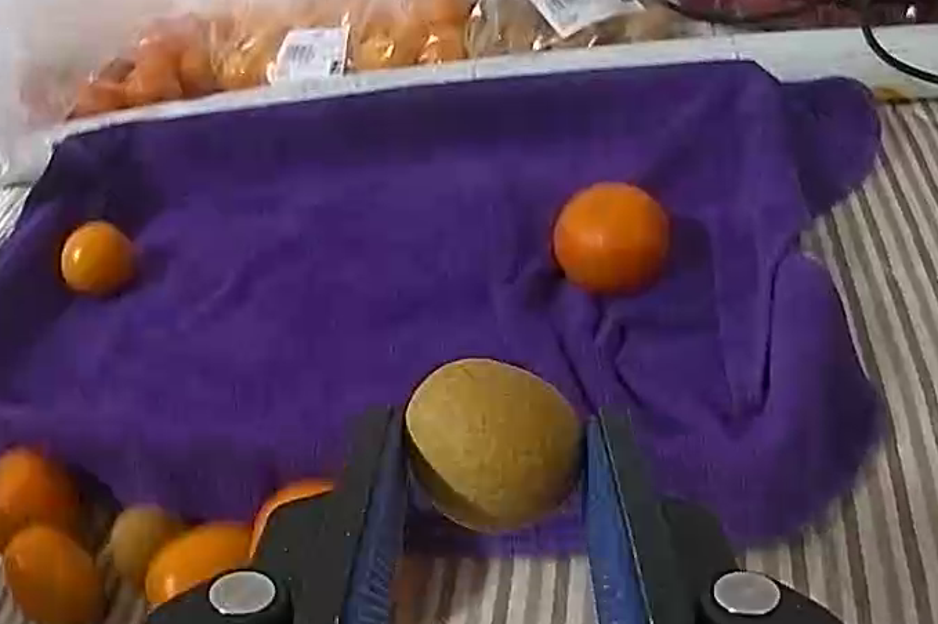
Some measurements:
If the gripper fingers can only open to 5 cm, is the brownish-green fruit at [492, 445] narrow enough to fit between them?
Yes.
Can you tell me if the brownish-green fruit at [492, 445] is right or left of the small greenish fruit at [140, 537] in this shot?
right
Along the camera's depth axis, is the brownish-green fruit at [492, 445] farther or closer than the small greenish fruit at [140, 537]?
closer
